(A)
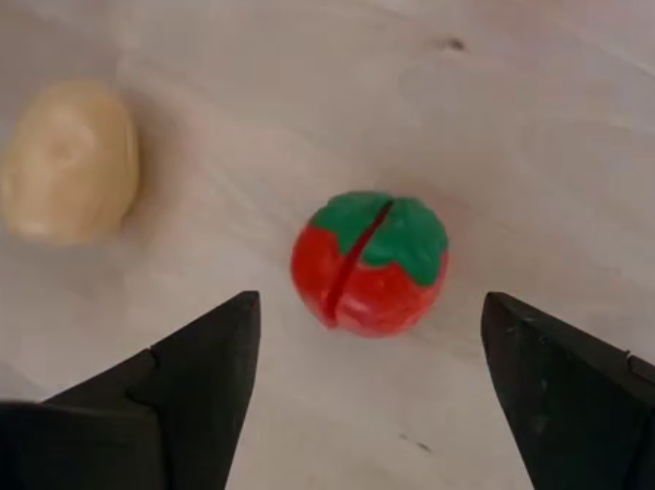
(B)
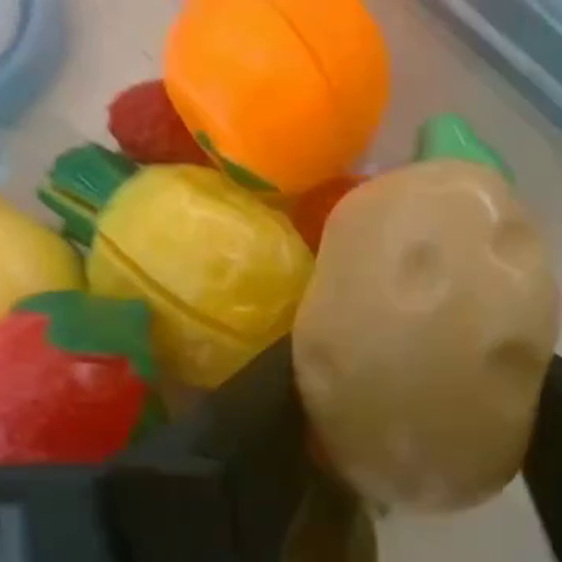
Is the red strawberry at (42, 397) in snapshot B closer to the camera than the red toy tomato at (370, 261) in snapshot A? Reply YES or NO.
YES
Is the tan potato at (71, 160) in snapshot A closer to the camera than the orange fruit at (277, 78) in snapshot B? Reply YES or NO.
NO
